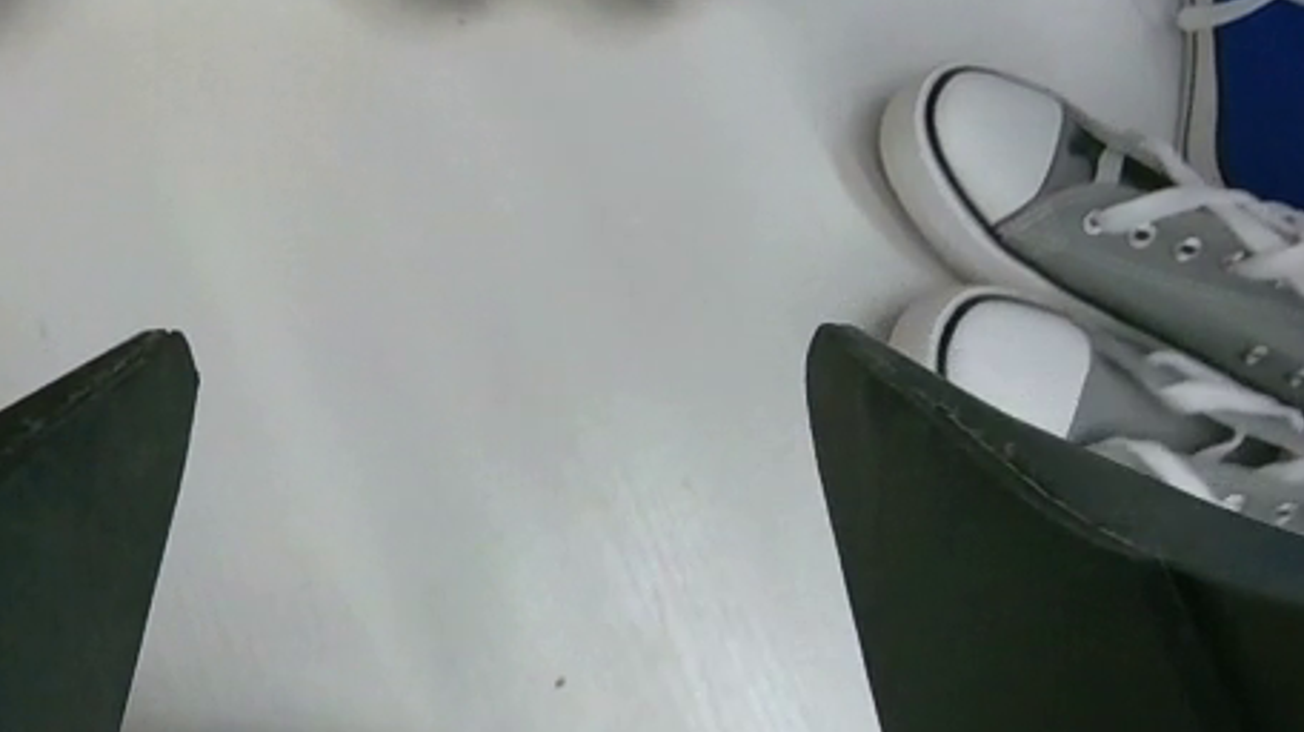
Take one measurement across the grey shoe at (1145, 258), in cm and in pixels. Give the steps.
Actual size ≈ 6.1 cm
Endpoints: (1120, 320), (1185, 164)
Size in the image = √((1185 - 1120)² + (320 - 164)²) = 169 px
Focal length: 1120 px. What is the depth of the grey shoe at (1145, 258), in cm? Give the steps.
Distance = focal length · actual size / size in the image = 1120 · 6.1 / 169 = 40.4 cm
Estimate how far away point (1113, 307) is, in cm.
41.5
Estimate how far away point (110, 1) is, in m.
0.408
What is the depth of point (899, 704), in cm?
11.5
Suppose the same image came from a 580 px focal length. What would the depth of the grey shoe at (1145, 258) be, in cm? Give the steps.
Distance = focal length · actual size / size in the image = 580 · 6.1 / 169 = 20.9 cm
